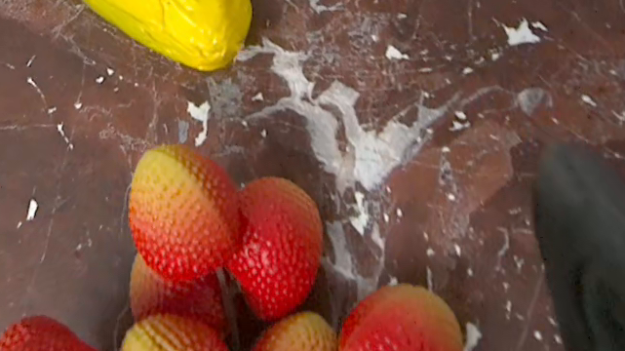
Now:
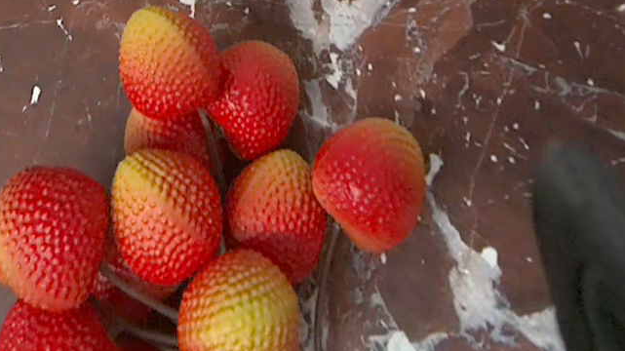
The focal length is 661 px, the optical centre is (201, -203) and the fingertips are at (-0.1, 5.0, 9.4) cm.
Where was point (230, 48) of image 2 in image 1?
[248, 186]
